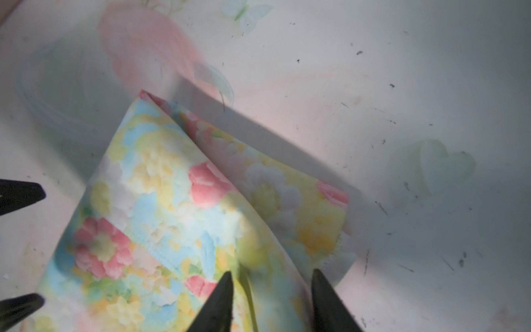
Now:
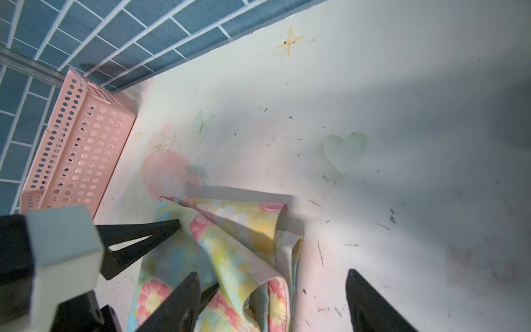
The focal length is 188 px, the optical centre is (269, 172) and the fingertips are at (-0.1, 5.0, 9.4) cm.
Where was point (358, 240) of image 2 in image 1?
[415, 266]
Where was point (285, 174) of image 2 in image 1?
[356, 156]
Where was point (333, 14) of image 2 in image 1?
out of view
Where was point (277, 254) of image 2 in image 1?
[330, 257]
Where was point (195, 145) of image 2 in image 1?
[222, 38]
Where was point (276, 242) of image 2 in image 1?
[336, 244]
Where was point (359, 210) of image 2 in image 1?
[430, 238]
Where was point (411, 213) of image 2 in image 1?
[485, 265]
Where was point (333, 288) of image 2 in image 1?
[367, 300]
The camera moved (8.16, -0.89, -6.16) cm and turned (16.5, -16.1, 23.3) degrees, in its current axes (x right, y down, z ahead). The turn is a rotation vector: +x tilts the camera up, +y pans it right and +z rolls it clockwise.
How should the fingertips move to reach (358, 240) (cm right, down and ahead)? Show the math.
In image 1: (415, 266)
Lens distortion: small
Corrected for the turn = (415, 266) rotated by (-16.5, 16.1, -23.3) degrees = (642, 275)
Shift in x = 642 - 358 = 284 px
Pixels from centre = 642 - 269 = 373 px
Depth = (focal length · move right - pixels from centre · move ahead) / shift = (188 · 8.16 - 373 · (-6.16)) / 284 = (1534.08 - (-2297.68)) / 284 = 3831.76 / 284 = 13.5 cm
Right of the camera ≈ 6.4 cm
Down from the camera ≈ 4.5 cm
Offset = (right, down, depth) - fingertips = (6.4, 4.5, 13.5) - (-0.1, 5.0, 9.4) = (6.5, -0.5, 4.1) cm
Would the fingertips close on that exact spot? no
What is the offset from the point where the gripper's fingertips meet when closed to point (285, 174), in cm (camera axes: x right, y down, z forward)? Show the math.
In image 1: (356, 156)
Lens distortion: small
Corrected for the turn = (356, 156) rotated by (-16.5, 16.1, -23.3) degrees = (424, 160)
Shift in x = 424 - 285 = 139 px
Pixels from centre = 424 - 269 = 155 px
Depth = (focal length · move right - pixels from centre · move ahead) / shift = (188 · 8.16 - 155 · (-6.16)) / 139 = (1534.08 - (-954.8)) / 139 = 2488.88 / 139 = 17.9 cm
Right of the camera = (x - centre x) · depth / focal length = (285 - 269) · 17.9 / 188 = 1.5 cm
Down from the camera = (y - centre y) · depth / focal length = (174 - 172) · 17.9 / 188 = 0.2 cm
Offset = (right, down, depth) - fingertips = (1.5, 0.2, 17.9) - (-0.1, 5.0, 9.4) = (1.6, -4.8, 8.5) cm
Would the fingertips close on that exact spot? no
